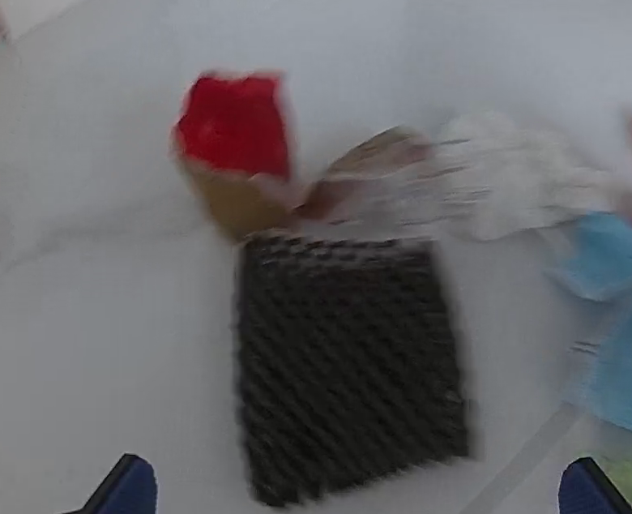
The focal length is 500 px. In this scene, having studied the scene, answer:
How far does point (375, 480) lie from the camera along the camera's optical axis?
0.207 metres

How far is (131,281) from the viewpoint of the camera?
0.281 m

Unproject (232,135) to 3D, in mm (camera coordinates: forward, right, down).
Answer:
(238, -41, -60)

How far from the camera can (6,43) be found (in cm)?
51.0

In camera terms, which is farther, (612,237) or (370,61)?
(370,61)

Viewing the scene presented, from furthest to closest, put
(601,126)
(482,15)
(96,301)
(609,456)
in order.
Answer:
1. (482,15)
2. (601,126)
3. (96,301)
4. (609,456)

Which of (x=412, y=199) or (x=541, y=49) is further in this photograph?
(x=541, y=49)

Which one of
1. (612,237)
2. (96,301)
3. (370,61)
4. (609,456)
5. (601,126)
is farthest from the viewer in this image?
(370,61)

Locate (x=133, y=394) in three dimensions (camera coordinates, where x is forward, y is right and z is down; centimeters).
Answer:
(24.2, -9.7, 6.9)

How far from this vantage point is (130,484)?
0.306 ft

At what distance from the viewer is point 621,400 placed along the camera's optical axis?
197 millimetres

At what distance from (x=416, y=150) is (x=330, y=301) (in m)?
0.111

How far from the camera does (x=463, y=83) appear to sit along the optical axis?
1.173 feet

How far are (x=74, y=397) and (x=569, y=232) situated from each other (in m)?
0.295

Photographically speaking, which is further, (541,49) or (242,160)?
(541,49)

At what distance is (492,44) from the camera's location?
38.8 cm

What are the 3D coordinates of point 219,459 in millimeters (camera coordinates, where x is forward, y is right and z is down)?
(220, -47, 94)

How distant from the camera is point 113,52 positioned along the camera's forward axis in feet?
1.428

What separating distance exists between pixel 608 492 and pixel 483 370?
15.5 centimetres

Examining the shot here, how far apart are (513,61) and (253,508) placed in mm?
379

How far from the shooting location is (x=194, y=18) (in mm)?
452

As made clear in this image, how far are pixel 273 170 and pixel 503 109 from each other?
184mm

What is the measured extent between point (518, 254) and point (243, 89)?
0.172 m
